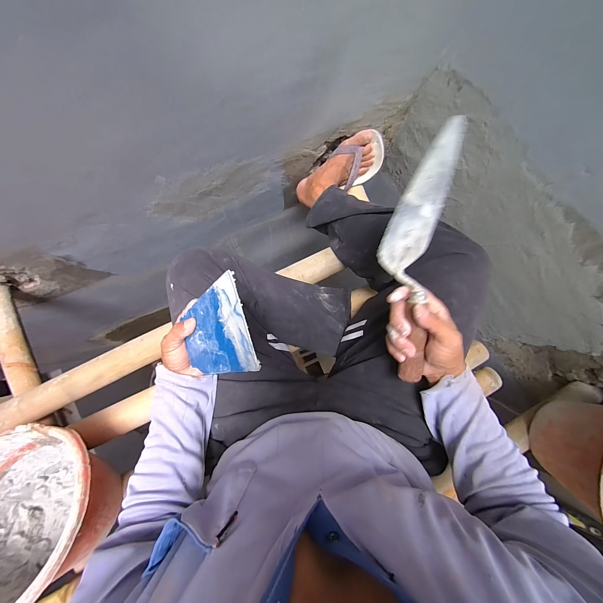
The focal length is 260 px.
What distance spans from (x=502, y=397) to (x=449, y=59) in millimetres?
872

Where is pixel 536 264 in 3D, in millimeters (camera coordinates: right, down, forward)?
(490, -77, 539)

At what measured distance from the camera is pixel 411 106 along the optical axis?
59.7 centimetres

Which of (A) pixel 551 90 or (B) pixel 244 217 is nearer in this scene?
(A) pixel 551 90

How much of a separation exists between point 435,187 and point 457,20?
1.279ft

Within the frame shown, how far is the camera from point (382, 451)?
330mm

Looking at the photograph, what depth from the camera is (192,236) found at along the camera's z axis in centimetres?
74.0

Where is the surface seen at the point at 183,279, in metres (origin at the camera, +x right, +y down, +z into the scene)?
(-0.183, -0.034, 0.401)

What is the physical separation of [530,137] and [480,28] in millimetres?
202

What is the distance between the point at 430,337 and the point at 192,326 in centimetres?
30.6

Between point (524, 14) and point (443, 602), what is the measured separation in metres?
0.714

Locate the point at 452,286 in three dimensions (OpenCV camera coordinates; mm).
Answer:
(210, -20, 359)

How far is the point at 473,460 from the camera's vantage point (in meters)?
0.334

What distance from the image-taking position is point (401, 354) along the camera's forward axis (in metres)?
0.342

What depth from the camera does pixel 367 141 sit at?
60.1cm

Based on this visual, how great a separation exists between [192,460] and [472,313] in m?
0.443

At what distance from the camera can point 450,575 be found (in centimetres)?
17.2

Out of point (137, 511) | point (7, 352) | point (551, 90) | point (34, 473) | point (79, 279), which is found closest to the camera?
point (137, 511)

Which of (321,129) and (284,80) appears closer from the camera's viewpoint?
(284,80)

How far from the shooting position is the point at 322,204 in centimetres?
58.8

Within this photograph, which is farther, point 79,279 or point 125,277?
point 125,277

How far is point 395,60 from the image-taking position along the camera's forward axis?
1.542ft

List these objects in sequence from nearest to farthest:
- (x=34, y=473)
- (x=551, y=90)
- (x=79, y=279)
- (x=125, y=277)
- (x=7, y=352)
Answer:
1. (x=551, y=90)
2. (x=34, y=473)
3. (x=7, y=352)
4. (x=79, y=279)
5. (x=125, y=277)
